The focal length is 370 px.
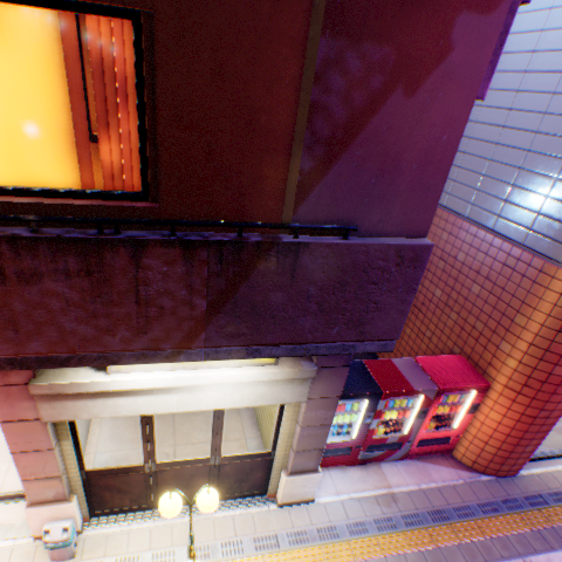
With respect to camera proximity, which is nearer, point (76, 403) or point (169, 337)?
point (169, 337)

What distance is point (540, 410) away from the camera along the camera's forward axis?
7.01m

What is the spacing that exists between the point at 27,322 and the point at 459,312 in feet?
25.6

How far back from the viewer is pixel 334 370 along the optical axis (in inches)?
206

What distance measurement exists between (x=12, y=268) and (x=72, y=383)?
6.67ft

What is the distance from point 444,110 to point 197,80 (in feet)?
7.02

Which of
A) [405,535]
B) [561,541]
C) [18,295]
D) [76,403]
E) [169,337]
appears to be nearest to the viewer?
[18,295]

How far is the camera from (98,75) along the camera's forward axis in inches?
143

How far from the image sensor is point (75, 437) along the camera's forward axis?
190 inches

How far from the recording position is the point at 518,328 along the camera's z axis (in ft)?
22.4

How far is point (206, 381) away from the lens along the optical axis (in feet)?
15.1

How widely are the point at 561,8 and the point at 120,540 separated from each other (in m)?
10.7

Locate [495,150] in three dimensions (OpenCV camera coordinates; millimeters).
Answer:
(3885, -2333, 7467)

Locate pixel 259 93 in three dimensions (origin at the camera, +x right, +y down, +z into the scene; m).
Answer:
(-0.23, -1.78, 3.78)

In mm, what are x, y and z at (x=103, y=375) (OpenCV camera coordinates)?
(-2139, 1141, 4254)

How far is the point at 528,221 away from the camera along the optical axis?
6.76m

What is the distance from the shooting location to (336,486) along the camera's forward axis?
703cm

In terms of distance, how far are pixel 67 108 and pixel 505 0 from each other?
12.7 feet

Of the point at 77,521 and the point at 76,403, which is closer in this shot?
the point at 76,403

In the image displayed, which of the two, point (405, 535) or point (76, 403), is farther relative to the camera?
point (405, 535)

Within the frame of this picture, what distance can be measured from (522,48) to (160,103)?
21.7 ft

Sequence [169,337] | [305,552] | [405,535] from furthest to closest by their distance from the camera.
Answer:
[405,535] → [305,552] → [169,337]

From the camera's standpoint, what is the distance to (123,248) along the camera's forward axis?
2747mm
